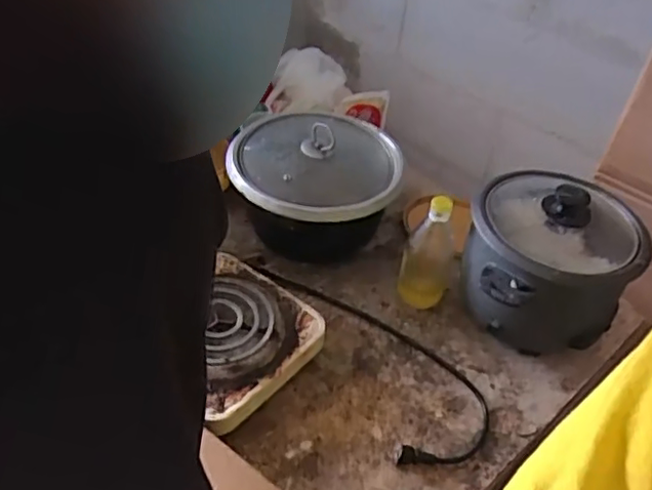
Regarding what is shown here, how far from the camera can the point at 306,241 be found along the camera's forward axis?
977mm

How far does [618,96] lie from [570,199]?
0.587 m

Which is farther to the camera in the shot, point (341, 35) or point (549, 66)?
point (341, 35)

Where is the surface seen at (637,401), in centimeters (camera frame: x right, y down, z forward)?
(17.5, 8.8, 35.5)

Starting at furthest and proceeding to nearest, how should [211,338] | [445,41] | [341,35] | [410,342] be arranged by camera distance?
[341,35] > [445,41] > [410,342] > [211,338]

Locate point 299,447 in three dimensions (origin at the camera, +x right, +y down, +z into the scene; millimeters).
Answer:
(-30, 231, 724)

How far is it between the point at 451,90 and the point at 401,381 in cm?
81.8

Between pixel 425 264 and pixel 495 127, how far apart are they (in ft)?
1.956

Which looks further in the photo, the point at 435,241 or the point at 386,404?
the point at 435,241

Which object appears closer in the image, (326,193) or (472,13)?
(326,193)

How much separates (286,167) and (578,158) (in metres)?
0.738

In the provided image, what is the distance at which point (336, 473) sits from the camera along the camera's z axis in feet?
2.325

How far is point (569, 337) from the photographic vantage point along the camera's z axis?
807mm

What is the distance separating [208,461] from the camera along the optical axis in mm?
622

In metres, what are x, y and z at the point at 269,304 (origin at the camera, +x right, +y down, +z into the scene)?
(-0.072, 0.076, 0.806)

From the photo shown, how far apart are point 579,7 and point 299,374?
82.4 cm

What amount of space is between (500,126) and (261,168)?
66.8cm

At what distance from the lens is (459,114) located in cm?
139.2

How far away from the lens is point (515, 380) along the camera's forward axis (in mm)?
822

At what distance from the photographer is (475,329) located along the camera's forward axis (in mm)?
879

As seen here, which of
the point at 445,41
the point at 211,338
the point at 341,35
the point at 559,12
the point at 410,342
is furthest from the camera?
the point at 341,35

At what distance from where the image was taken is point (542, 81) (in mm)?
1253

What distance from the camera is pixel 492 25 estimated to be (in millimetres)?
1234
